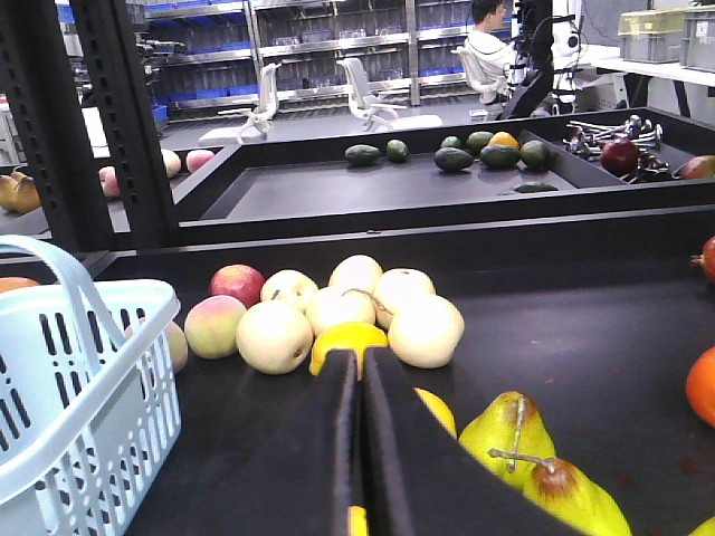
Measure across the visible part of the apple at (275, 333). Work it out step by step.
Real size: about 7.8 cm
Edges: (255, 368), (291, 306)
Size in pixels = sqrt((291 - 255)^2 + (368 - 306)^2) = 72 px
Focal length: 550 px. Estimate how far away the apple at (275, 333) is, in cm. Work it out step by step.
Depth = focal length * real size / size in pixels = 550 * 7.8 / 72 = 59.6 cm
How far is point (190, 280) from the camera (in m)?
0.867
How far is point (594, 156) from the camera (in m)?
1.318
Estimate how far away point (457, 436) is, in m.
0.510
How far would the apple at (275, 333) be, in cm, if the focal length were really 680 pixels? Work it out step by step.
Depth = focal length * real size / size in pixels = 680 * 7.8 / 72 = 73.7 cm
